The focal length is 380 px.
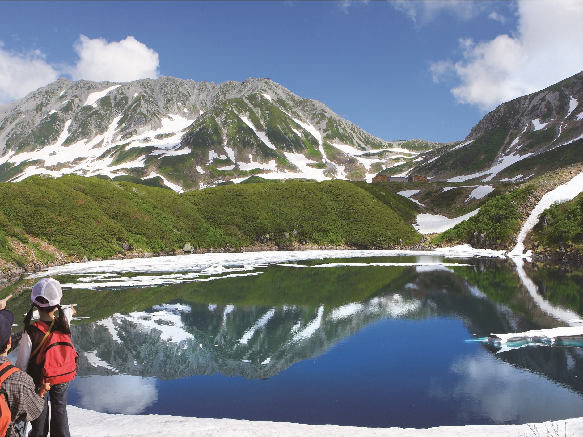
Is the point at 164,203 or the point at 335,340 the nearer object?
the point at 335,340

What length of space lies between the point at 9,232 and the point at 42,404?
3756 centimetres

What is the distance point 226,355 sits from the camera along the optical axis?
48.5 feet

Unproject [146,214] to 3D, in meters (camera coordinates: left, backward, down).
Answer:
(20.17, -52.70, -0.59)

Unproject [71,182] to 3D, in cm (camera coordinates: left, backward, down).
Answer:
(2962, -5091, -486)

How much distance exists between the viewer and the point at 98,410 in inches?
393

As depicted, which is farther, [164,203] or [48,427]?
[164,203]

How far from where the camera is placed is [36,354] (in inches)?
206

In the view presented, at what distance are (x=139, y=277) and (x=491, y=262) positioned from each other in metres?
37.4

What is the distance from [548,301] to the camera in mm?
23967

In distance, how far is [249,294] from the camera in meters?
26.4

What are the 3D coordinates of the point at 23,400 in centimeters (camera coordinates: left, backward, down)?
(311, -436, 211)

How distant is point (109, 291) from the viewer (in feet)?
83.9

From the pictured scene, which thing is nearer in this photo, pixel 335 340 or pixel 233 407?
pixel 233 407

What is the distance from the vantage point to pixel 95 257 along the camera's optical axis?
4101 cm

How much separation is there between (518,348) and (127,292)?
2260 cm

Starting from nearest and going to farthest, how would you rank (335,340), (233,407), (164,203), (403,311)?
(233,407) < (335,340) < (403,311) < (164,203)

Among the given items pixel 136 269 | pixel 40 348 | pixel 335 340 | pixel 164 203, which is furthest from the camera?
pixel 164 203

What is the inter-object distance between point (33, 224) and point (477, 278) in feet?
140

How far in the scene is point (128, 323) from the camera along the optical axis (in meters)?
18.6

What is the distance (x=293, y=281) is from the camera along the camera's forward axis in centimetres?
3151

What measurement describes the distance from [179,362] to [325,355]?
216 inches

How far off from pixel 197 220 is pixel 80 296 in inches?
1370
